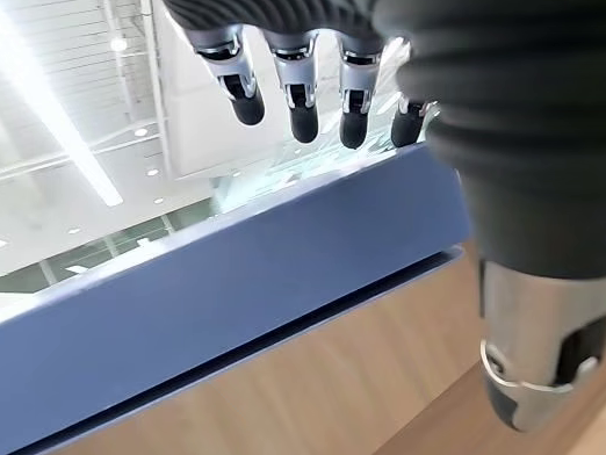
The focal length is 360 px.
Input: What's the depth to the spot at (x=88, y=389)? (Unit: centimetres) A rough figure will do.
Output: The spot at (x=88, y=389) sits about 14 cm away.
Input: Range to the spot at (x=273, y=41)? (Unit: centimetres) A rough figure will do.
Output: Maybe 11 cm.
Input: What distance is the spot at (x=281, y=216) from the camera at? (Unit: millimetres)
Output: It's roughly 120 mm from the lens.
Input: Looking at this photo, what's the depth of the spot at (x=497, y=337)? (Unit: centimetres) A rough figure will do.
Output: 7 cm.
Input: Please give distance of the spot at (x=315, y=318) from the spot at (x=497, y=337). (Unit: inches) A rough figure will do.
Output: Looks like 3 in.
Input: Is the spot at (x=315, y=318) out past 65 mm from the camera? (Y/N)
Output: Y
